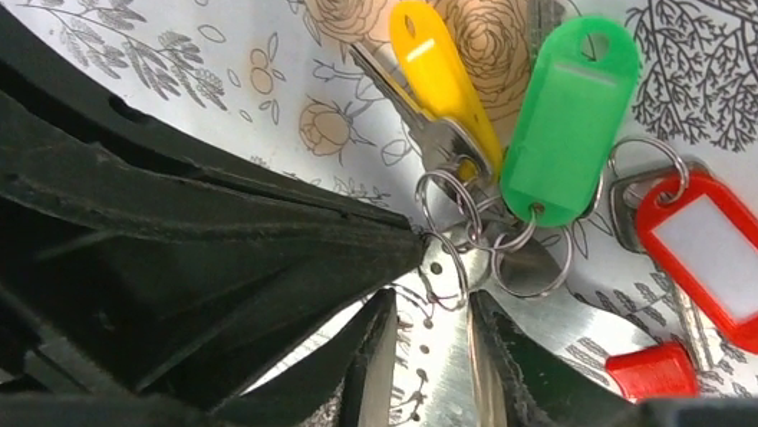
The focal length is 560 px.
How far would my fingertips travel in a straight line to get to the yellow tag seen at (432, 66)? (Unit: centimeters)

About 6.0 centimeters straight-line.

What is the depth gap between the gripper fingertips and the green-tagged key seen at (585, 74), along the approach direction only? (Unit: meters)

The green-tagged key seen at (585, 74) is 0.022 meters ahead.

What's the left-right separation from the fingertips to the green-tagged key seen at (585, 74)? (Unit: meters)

Looks like 0.033 meters right.

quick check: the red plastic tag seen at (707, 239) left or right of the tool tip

Right for the red plastic tag seen at (707, 239).

